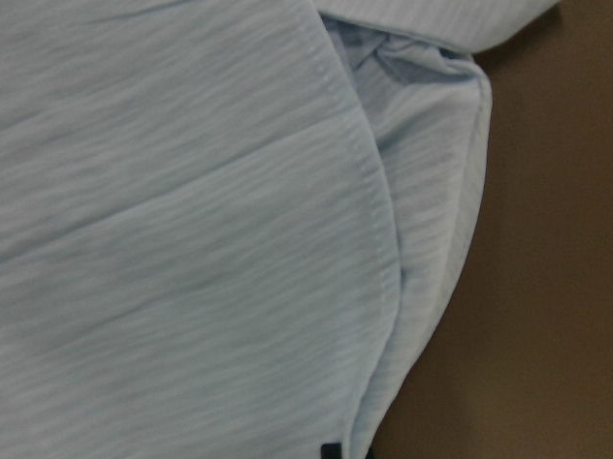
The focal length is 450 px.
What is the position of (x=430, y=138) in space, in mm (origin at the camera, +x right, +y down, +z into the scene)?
(42, -31, 152)

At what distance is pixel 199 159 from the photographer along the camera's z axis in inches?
6.03

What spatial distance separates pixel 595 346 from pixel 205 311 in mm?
136

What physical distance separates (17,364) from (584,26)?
0.226 m

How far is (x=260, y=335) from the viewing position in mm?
156

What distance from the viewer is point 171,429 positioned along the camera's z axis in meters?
0.157

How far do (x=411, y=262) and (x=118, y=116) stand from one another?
11.2cm

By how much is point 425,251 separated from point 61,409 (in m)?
0.137

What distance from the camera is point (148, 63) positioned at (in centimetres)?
15.2

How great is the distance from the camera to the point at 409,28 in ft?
0.476

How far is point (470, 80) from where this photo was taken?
14.8 centimetres

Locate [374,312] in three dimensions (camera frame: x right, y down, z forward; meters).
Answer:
(0.024, 0.029, 0.156)

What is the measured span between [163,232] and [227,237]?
0.072 feet

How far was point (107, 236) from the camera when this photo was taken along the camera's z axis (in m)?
0.154

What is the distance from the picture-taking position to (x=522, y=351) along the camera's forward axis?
0.512 ft

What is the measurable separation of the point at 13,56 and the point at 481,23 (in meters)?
0.156

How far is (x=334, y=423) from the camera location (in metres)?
0.158

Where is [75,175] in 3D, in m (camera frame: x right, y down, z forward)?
(-0.079, -0.018, 0.154)
